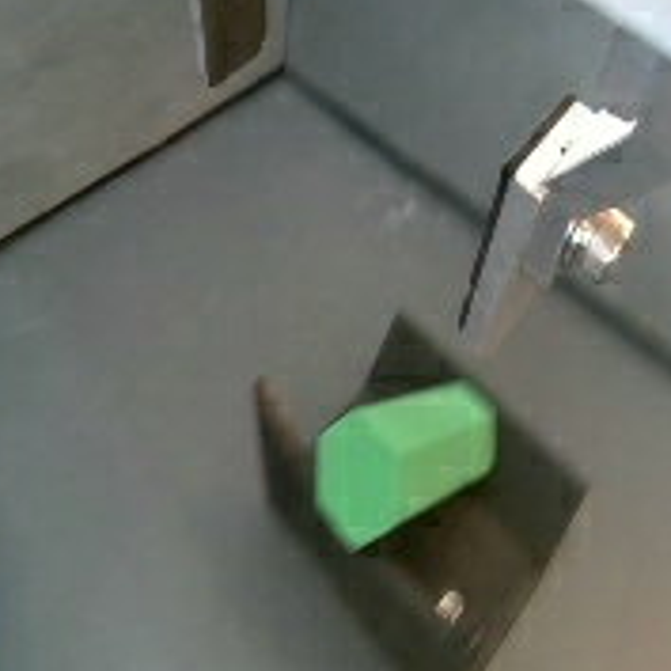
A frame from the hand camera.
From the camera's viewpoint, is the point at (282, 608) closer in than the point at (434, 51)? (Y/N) Y
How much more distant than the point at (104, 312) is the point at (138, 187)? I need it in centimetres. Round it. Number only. 7
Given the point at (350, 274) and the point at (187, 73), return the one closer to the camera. point at (350, 274)
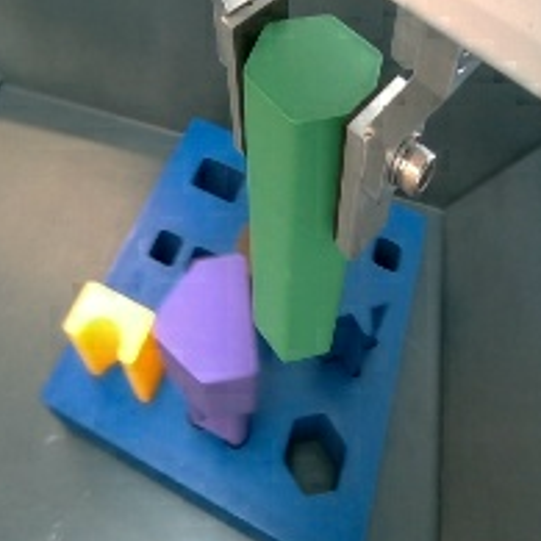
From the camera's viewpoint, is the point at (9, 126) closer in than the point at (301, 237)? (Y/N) N
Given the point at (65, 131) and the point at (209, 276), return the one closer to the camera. point at (209, 276)
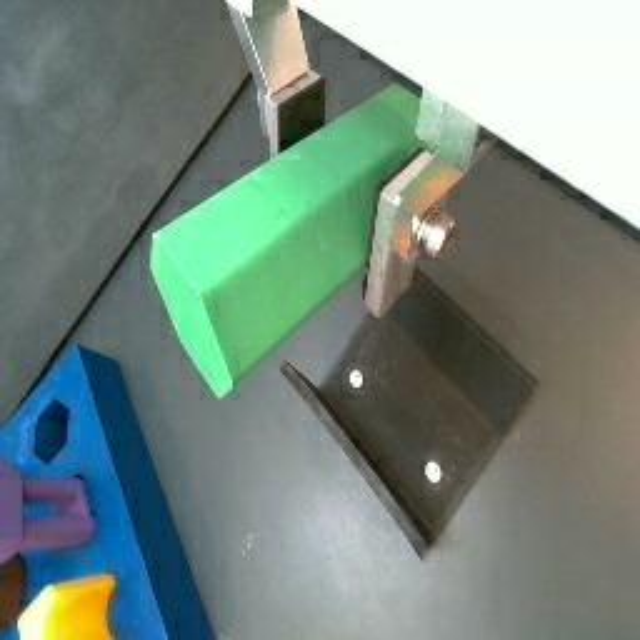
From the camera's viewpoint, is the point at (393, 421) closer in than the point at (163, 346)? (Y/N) Y
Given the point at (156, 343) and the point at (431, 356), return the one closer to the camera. point at (431, 356)
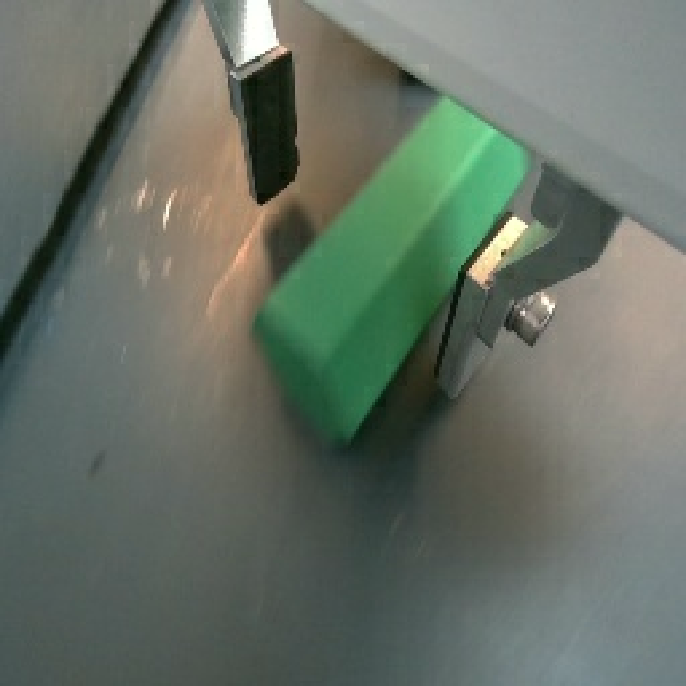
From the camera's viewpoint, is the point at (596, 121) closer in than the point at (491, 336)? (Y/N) Y
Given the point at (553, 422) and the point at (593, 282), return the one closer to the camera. point at (553, 422)
